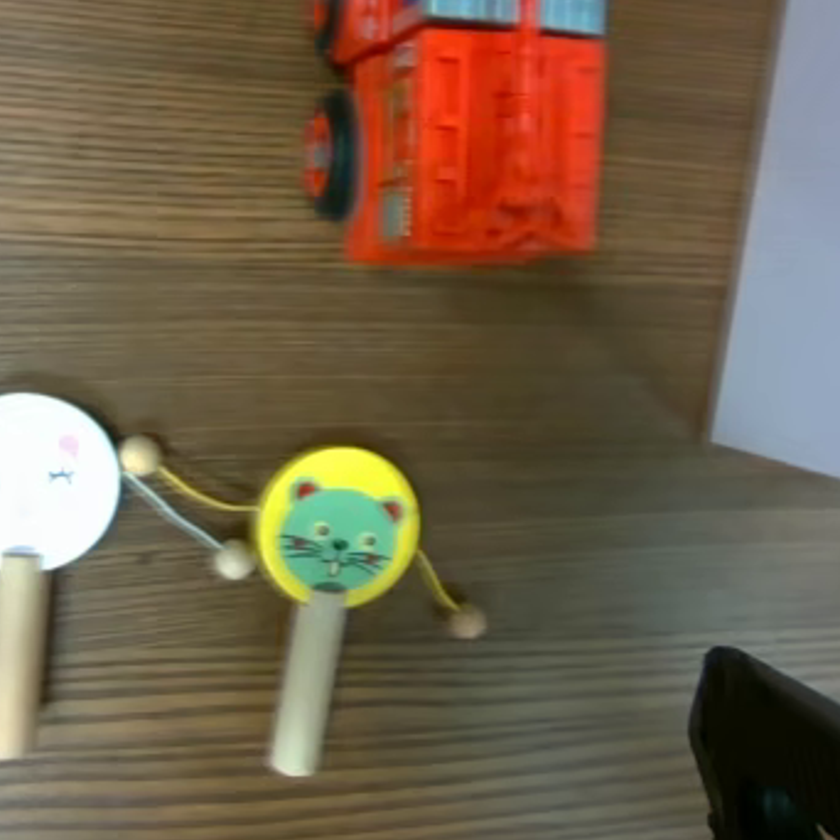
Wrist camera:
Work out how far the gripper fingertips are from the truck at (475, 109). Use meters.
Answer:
0.127 m
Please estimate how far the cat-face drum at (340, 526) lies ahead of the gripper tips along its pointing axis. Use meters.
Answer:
0.128 m
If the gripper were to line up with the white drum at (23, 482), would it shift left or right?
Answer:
left
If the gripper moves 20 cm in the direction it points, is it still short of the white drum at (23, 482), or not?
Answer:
no
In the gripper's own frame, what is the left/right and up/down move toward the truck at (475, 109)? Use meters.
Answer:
0.034 m right, then 0.054 m up
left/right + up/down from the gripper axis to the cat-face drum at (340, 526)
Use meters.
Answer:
0.008 m right, then 0.066 m down
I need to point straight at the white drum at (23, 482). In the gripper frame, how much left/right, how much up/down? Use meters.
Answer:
0.079 m left, then 0.042 m down
